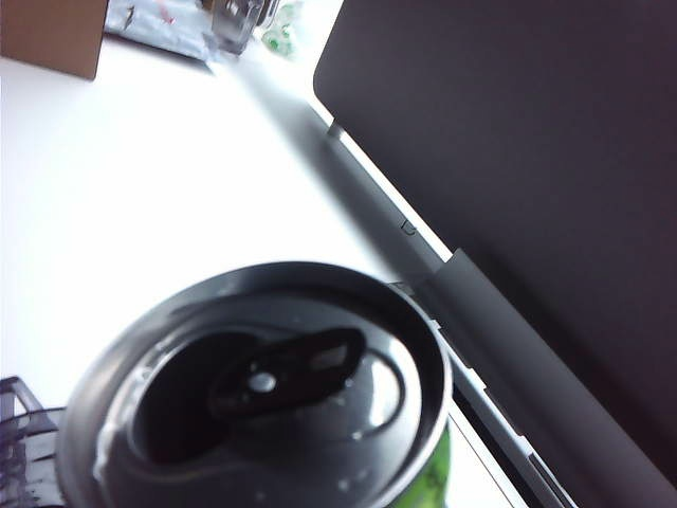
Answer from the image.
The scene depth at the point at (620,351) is 43 cm.
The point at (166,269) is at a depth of 38 cm.
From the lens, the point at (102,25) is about 51 cm away.
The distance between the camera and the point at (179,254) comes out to 40 cm.
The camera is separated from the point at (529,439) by 42 cm.
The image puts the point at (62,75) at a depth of 53 cm.
